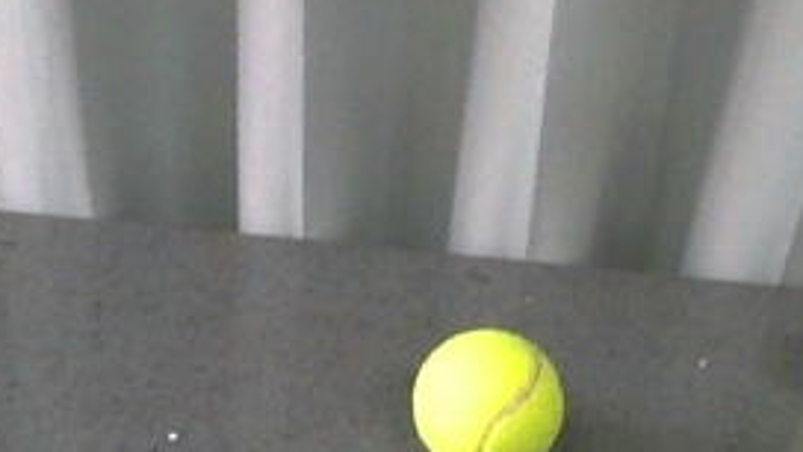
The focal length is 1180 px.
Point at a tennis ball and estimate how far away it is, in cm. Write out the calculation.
Position in the image: (485, 394)
Edge pixels: (414, 403), (562, 403)
Apparent span = 562 - 414 = 148 px
True span ≈ 6.5 cm
Distance = focal length × true span / apparent span = 1180 × 6.5 / 148 = 51.8 cm
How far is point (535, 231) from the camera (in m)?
0.706
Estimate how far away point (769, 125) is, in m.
0.655
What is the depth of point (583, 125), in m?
0.671
